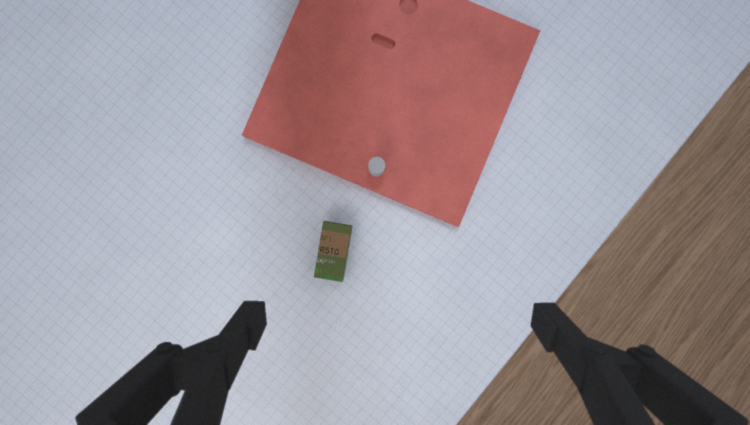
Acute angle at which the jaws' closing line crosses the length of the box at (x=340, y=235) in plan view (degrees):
81
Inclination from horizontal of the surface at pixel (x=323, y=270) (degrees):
0
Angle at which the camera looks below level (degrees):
89
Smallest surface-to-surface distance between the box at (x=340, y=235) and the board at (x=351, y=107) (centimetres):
4
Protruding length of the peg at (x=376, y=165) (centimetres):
2
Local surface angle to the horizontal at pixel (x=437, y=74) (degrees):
0
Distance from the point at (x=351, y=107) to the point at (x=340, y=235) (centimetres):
12
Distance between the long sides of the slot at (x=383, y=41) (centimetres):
1
